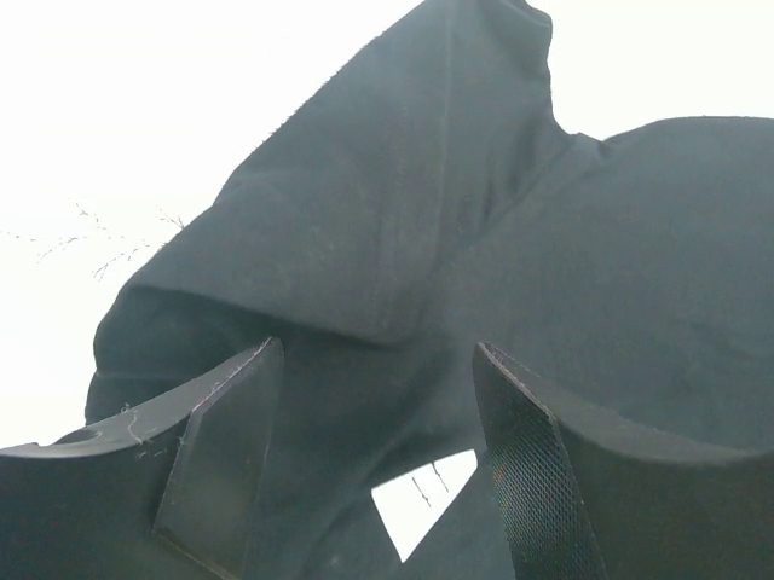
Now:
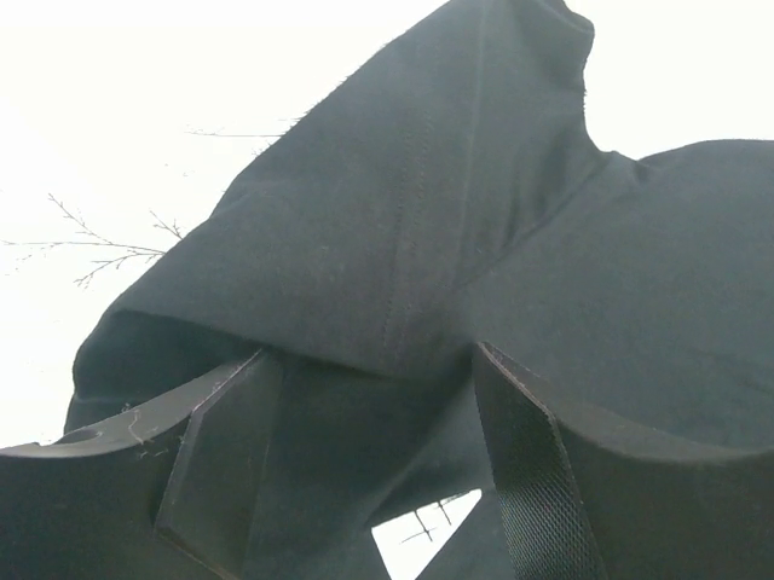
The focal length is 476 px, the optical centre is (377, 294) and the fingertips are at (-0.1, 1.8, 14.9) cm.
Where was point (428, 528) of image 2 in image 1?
[427, 495]
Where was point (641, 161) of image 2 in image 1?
[606, 141]
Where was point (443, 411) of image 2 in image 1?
[433, 377]
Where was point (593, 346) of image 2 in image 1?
[574, 319]
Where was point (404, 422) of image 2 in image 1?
[396, 386]
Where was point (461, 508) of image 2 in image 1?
[456, 472]
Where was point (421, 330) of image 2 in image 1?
[407, 301]
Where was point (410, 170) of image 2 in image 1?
[391, 158]
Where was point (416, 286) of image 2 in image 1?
[401, 261]
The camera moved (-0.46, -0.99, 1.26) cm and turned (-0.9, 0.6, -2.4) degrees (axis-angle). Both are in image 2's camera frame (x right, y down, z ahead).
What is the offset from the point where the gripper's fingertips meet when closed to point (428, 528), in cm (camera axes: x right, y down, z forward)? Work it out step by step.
In image 1: (427, 495)
Lens distortion: small
With the camera's turn undone = (427, 495) rotated by (0.9, -0.6, 2.4) degrees = (413, 488)
Shift in y = 488 - 528 = -40 px
Pixels from centre = 488 - 294 = 194 px
Depth = (focal length * move down - pixels from centre * move ahead) / shift = (476 * (-0.99) - 194 * 1.26) / (-40) = (-471.24 - 244.44) / (-40) = -715.68 / (-40) = 17.9 cm
Right of the camera = (x - centre x) * depth / focal length = (428 - 377) * 17.9 / 476 = 1.9 cm
Down from the camera = (y - centre y) * depth / focal length = (528 - 294) * 17.9 / 476 = 8.8 cm
From the fingertips = (right, down, depth) - fingertips = (1.9, 8.8, 17.9) - (-0.1, 1.8, 14.9) = (2.0, 7.0, 3.0) cm
Between the fingers? no
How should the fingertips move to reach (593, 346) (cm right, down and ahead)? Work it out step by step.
In image 1: (574, 319)
Lens distortion: small
With the camera's turn undone = (574, 319) rotated by (0.9, -0.6, 2.4) degrees = (567, 319)
Shift in y = 319 - 346 = -27 px
Pixels from centre = 319 - 294 = 25 px
Depth = (focal length * move down - pixels from centre * move ahead) / shift = (476 * (-0.99) - 25 * 1.26) / (-27) = (-471.24 - 31.5) / (-27) = -502.74 / (-27) = 18.6 cm
Right of the camera = (x - centre x) * depth / focal length = (593 - 377) * 18.6 / 476 = 8.4 cm
Down from the camera = (y - centre y) * depth / focal length = (346 - 294) * 18.6 / 476 = 2.0 cm
From the fingertips = (right, down, depth) - fingertips = (8.4, 2.0, 18.6) - (-0.1, 1.8, 14.9) = (8.5, 0.2, 3.7) cm
Between the fingers? no
